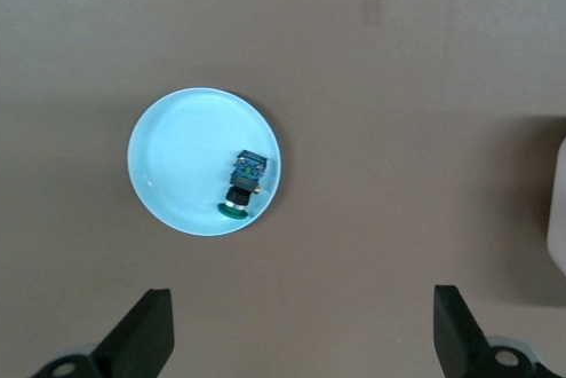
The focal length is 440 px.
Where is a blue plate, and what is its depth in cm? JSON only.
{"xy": [189, 136], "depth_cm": 54.3}
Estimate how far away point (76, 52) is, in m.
0.527
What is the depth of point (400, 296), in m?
0.580
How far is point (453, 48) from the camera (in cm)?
52.8
